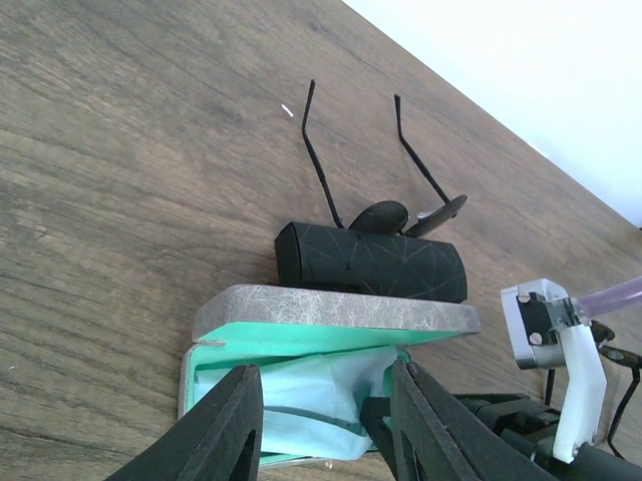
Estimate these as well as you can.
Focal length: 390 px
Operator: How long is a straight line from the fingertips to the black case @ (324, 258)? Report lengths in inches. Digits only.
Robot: 6.5
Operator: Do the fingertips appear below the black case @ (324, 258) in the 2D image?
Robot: yes
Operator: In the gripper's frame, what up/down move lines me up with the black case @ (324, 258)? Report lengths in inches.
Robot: down by 1.8
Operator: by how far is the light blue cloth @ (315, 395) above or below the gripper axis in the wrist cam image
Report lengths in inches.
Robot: down by 4.2
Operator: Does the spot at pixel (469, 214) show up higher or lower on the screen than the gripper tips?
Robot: higher
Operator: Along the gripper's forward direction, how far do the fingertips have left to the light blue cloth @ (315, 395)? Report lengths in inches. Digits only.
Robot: 3.9
